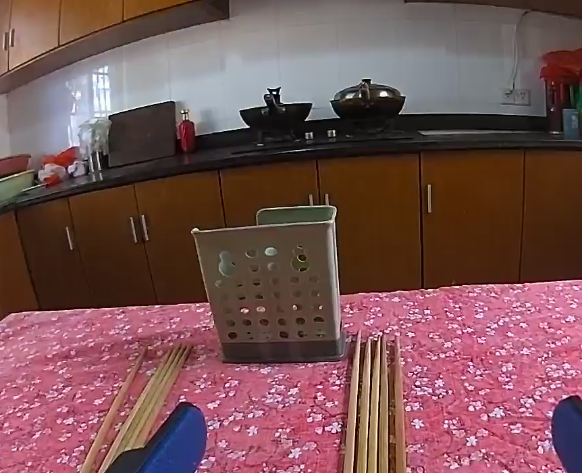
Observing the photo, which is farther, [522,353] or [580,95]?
[580,95]

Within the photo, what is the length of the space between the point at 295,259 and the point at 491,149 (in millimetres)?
1337

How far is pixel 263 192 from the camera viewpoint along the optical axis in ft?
5.257

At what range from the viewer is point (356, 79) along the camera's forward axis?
1.976 metres

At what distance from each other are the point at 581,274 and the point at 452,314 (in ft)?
4.871

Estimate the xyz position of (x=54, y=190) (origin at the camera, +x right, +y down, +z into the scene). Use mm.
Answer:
(-1170, -248, 1801)

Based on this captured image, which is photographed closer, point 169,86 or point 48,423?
point 48,423

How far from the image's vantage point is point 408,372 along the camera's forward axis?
0.364m

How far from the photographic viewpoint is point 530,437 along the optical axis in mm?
245

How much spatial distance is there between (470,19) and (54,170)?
2.381 m

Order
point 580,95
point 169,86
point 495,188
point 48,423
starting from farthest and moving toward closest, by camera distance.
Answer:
1. point 169,86
2. point 580,95
3. point 495,188
4. point 48,423

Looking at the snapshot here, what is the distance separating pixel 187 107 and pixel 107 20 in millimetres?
672

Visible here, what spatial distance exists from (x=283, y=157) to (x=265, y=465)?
1.365 m

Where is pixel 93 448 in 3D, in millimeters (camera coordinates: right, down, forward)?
(-185, 175, 305)

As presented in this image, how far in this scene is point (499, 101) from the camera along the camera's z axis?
188.3cm

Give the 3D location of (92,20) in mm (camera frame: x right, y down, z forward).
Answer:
(-1035, -1070, 1704)

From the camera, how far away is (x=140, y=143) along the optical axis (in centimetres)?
213.1

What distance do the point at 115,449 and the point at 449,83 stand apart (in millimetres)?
2088

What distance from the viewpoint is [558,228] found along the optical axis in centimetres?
145.9

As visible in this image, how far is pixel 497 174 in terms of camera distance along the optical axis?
1453 millimetres

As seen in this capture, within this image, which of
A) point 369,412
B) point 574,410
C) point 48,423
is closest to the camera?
point 574,410

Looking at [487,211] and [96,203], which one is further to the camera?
[96,203]

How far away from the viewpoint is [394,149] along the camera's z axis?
1.492m
